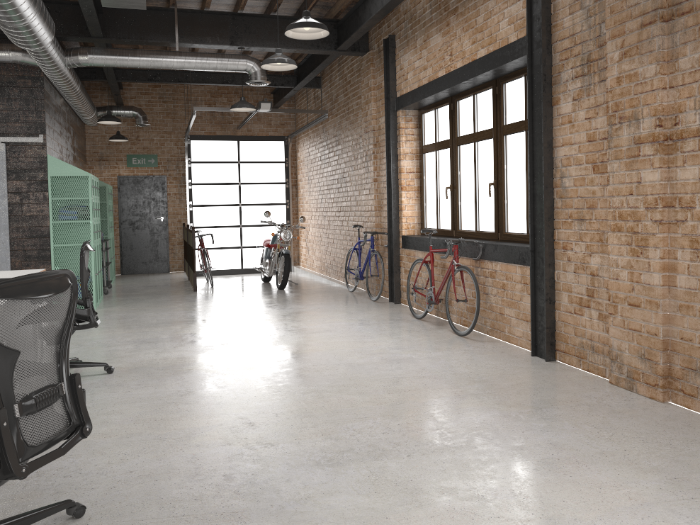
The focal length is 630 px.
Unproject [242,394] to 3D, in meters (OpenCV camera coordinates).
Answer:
(-0.75, 0.92, 4.46)

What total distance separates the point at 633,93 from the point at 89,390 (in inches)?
171

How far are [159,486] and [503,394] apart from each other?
92.2 inches

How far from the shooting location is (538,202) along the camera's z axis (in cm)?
518

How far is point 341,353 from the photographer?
561 centimetres

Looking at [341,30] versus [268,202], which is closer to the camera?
[341,30]

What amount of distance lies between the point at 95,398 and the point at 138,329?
263cm

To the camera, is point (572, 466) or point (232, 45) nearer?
point (572, 466)

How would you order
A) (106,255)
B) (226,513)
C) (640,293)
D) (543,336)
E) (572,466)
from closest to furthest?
(226,513), (572,466), (640,293), (543,336), (106,255)

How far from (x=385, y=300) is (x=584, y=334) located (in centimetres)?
418

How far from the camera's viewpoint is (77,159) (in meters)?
11.4

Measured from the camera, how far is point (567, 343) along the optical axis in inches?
198

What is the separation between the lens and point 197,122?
13.5 meters

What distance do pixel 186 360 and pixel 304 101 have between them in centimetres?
880

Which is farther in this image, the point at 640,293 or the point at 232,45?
the point at 232,45

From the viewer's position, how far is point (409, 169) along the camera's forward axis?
8.21 m

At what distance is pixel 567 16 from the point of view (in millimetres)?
4768

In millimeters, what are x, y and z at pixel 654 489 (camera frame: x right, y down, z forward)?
(1356, 1011, 2852)

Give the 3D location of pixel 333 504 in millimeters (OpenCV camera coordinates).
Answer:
(-72, 1051, 2787)

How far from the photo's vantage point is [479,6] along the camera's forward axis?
601cm

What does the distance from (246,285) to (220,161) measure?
12.3 feet

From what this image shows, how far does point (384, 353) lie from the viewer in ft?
18.3

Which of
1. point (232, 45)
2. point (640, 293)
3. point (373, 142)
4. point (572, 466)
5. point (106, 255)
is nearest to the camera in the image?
point (572, 466)
